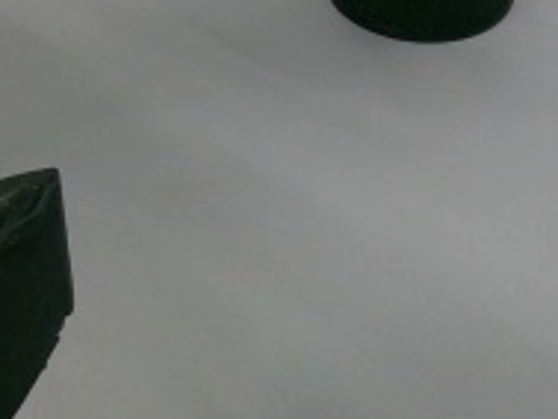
Give an estimate of the distance between point (169, 261) and point (143, 376). [centimeters]
3.6 cm
Is point (143, 376) set back farther from the camera than point (160, 193)? Yes or no?
no
Depth reading at point (25, 25) in centimeters?
27.3 cm
dist point (403, 116) to point (75, 166) in centimeters?
11.7 cm
Find the depth of point (403, 116). [centimeters]
23.1 cm
What's the depth to point (169, 261) in centimeters?
20.0 cm
